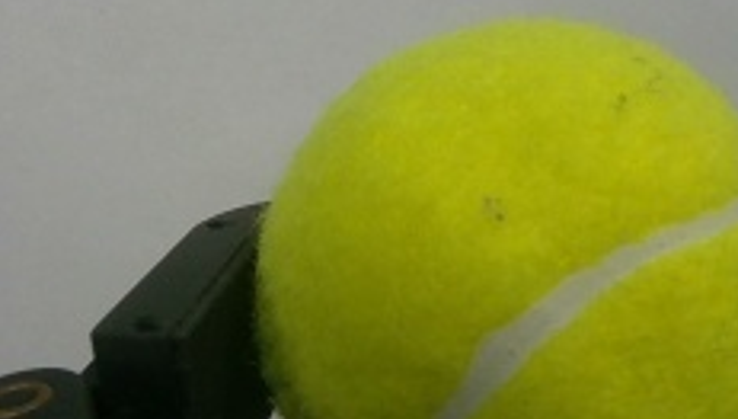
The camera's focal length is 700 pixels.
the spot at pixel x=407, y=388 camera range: 6.6 centimeters
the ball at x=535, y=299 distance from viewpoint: 6.2 centimeters
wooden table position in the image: no wooden table in view
